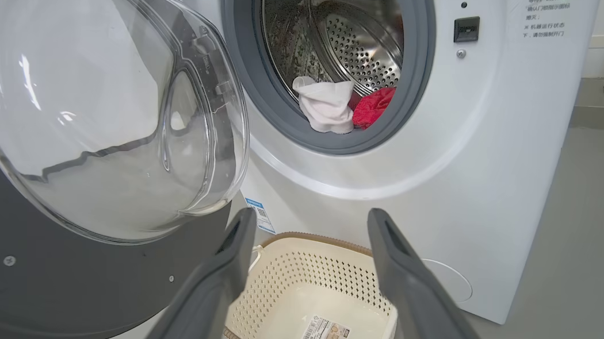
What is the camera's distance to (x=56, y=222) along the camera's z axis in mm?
229

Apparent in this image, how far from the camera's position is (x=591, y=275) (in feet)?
1.619

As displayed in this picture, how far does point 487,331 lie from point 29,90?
26.46 inches

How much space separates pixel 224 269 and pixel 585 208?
864 millimetres

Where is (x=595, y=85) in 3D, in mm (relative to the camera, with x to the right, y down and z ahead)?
(985, -287, 936)

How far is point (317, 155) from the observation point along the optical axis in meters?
0.513

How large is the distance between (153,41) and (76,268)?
0.762 ft

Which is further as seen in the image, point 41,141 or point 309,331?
point 309,331

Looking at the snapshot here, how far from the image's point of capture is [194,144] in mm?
339

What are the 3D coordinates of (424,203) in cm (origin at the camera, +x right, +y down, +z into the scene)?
(17.3, 4.9, 40.0)

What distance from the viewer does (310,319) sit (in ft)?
1.827

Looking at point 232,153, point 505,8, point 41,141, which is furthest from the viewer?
point 232,153

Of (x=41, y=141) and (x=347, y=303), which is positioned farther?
(x=347, y=303)

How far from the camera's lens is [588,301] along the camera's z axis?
0.455 metres

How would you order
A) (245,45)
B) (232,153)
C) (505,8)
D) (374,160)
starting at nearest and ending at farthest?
(505,8)
(232,153)
(374,160)
(245,45)

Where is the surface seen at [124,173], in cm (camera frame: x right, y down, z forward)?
(-17.0, 0.4, 27.0)

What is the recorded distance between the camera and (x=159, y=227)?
1.043 feet

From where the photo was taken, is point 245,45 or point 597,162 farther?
point 597,162

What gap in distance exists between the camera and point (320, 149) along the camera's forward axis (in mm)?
499

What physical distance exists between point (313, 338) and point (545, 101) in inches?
20.06

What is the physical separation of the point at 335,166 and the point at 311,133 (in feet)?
0.254

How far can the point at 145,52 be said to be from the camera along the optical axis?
0.968 feet

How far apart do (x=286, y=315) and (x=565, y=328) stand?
49.6 cm
